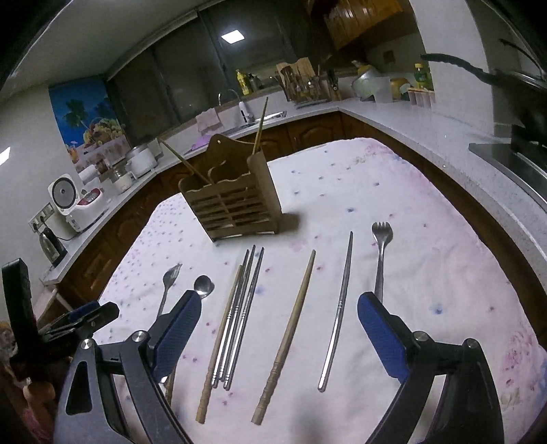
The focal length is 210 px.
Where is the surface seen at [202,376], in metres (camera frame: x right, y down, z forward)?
(-0.088, 0.165, 0.194)

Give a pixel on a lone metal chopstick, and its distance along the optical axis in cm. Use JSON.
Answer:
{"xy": [338, 314], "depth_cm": 21.3}

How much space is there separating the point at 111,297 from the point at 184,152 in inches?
59.71

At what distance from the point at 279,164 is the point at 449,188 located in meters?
0.467

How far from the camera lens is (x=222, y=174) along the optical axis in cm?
33.9

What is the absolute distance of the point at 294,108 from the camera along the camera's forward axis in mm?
1519

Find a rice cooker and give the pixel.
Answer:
(73, 204)

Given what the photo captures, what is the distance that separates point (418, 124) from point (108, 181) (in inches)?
86.23

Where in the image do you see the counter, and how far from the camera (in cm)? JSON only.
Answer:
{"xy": [392, 119], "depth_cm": 56.4}

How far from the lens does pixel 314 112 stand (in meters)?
1.128

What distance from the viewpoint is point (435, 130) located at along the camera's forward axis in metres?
0.407

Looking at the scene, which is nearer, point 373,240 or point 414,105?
point 373,240

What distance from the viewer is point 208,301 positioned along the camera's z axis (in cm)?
28.6

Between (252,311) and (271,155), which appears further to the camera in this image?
(271,155)

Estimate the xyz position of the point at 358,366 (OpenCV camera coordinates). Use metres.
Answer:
(0.076, 0.124, 0.160)

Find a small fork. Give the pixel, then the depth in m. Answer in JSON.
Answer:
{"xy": [379, 252], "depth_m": 0.254}

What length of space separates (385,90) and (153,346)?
1.313 meters

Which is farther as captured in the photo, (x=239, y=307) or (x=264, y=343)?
(x=239, y=307)

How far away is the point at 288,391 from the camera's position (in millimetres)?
162

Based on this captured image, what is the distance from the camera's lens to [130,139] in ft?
6.001

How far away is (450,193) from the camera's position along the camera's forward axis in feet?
0.965
